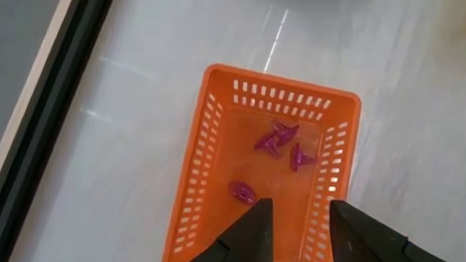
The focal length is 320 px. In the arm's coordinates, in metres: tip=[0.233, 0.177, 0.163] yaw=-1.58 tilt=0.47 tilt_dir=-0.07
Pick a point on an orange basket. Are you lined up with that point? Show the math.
Orange basket: at (202, 169)
Going straight down, the gripper lands at: (280, 204)
Offset right in the picture ≈ -0.061 m
Offset up in the picture ≈ 0.027 m
Picture right, in the arm's axes = (cos(yaw), sin(yaw)) = (cos(-1.58), sin(-1.58)) = (-0.009, -1.000)
Picture up, in the arm's axes = (-sin(yaw), cos(yaw)) = (1.000, -0.009)
Move = offset right × picture right + offset up × picture up = -0.061 × (-0.009, -1.000) + 0.027 × (1.000, -0.009) = (0.028, 0.061) m
New position = tip + move = (0.233, 0.177) + (0.028, 0.061) = (0.261, 0.238) m
Distance to move = √(0.028² + 0.061²) = 0.067 m
Lined up (within 0.02 m)? 0.067 ≥ 0.02, so no
